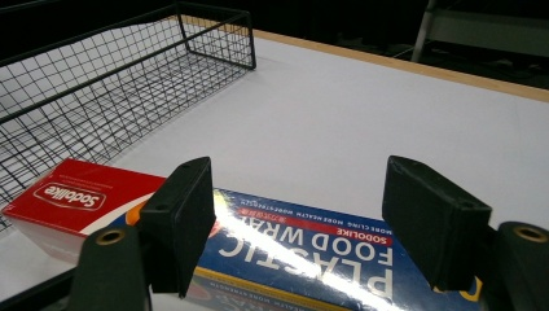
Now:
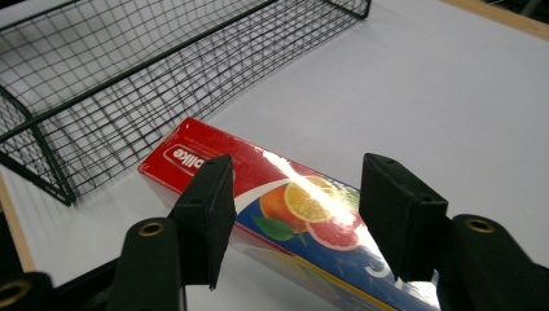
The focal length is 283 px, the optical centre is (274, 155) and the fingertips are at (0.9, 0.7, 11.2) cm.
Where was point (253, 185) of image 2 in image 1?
[121, 204]
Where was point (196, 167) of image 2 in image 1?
[67, 198]
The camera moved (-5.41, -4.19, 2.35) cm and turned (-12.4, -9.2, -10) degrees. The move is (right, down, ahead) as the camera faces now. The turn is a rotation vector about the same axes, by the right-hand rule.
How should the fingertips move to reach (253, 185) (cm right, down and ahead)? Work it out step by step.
In image 1: (121, 204)
Lens distortion: small
Corrected for the turn = (121, 204) rotated by (12.4, 9.2, 10) degrees = (175, 120)
Parallax in x = 175 - 253 = -78 px
Pixels from centre = 175 - 274 = -99 px
Depth = (focal length · move right - pixels from centre · move ahead) / parallax = (283 · (-5.41) - (-99) · 2.35) / (-78) = (-1531.03 - (-232.65)) / (-78) = -1298.38 / (-78) = 16.6 cm
Right of the camera = (x - centre x) · depth / focal length = (253 - 274) · 16.6 / 283 = -1.2 cm
Down from the camera = (y - centre y) · depth / focal length = (185 - 155) · 16.6 / 283 = 1.8 cm
From the fingertips = (right, down, depth) - fingertips = (-1.2, 1.8, 16.6) - (0.9, 0.7, 11.2) = (-2.1, 1.1, 5.4) cm
If I closed now, would that point be between the fingertips? no
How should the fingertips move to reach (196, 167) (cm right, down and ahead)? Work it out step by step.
In image 1: (67, 198)
Lens distortion: small
Corrected for the turn = (67, 198) rotated by (12.4, 9.2, 10) degrees = (130, 106)
Parallax in x = 130 - 196 = -66 px
Pixels from centre = 130 - 274 = -144 px
Depth = (focal length · move right - pixels from centre · move ahead) / parallax = (283 · (-5.41) - (-144) · 2.35) / (-66) = (-1531.03 - (-338.4)) / (-66) = -1192.63 / (-66) = 18.1 cm
Right of the camera = (x - centre x) · depth / focal length = (196 - 274) · 18.1 / 283 = -5.0 cm
Down from the camera = (y - centre y) · depth / focal length = (167 - 155) · 18.1 / 283 = 0.8 cm
From the fingertips = (right, down, depth) - fingertips = (-5.0, 0.8, 18.1) - (0.9, 0.7, 11.2) = (-5.9, 0.1, 6.9) cm
If I closed now, would that point be between the fingertips? no
